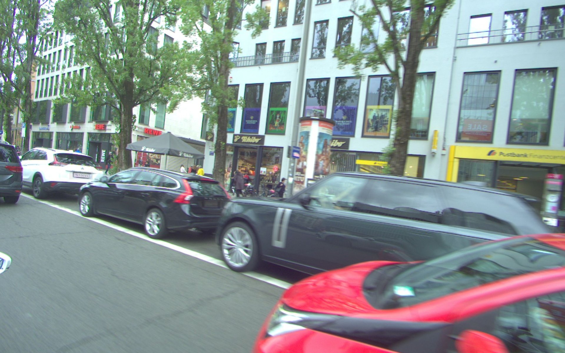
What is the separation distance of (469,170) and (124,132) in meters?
19.8

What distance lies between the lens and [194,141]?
1347 inches

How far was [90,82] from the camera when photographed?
17.6 m

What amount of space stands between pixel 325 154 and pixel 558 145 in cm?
1096

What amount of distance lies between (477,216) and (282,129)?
17038 mm

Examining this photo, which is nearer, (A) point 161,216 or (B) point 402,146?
(A) point 161,216

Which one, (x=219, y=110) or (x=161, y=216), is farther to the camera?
(x=219, y=110)

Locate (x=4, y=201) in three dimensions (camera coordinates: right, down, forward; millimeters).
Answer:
(-7998, 455, 8313)

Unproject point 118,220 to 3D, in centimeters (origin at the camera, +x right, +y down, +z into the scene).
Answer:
(-436, 92, 767)

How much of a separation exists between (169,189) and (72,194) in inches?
245

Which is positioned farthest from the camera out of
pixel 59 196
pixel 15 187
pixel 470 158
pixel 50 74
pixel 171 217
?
pixel 50 74

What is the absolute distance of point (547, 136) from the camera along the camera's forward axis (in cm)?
1351

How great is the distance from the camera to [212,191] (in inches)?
257

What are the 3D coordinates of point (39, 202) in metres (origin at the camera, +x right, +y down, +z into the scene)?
(-7.43, 0.53, 8.84)

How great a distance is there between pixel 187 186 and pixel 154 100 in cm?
1347

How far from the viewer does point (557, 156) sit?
13.1 metres

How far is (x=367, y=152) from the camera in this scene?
16952 mm

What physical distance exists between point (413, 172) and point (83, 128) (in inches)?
1474

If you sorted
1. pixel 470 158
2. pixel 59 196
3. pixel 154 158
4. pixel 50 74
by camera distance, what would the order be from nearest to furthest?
1. pixel 59 196
2. pixel 470 158
3. pixel 154 158
4. pixel 50 74

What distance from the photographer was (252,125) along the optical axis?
21.1 meters

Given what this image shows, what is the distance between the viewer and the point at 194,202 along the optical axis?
620 centimetres

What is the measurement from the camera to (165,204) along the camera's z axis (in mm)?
5917
